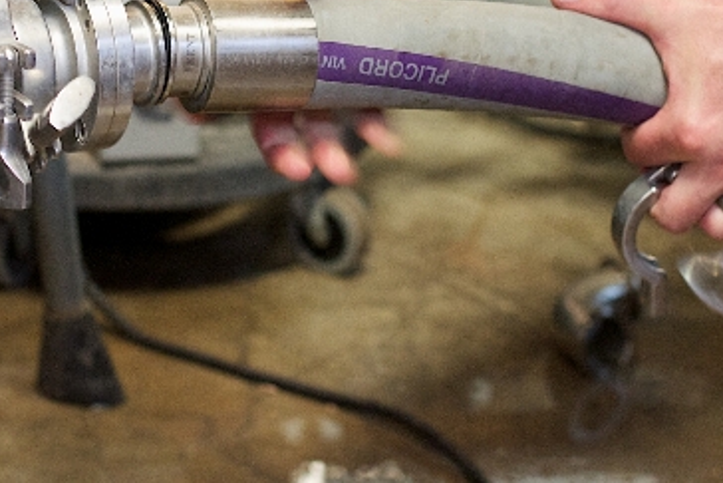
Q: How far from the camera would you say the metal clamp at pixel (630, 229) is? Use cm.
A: 105.8 cm
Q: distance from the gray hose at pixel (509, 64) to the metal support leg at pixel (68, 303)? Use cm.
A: 53.5 cm
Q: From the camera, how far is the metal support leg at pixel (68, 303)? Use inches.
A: 56.1 in
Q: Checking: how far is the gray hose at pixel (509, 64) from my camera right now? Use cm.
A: 99.1 cm
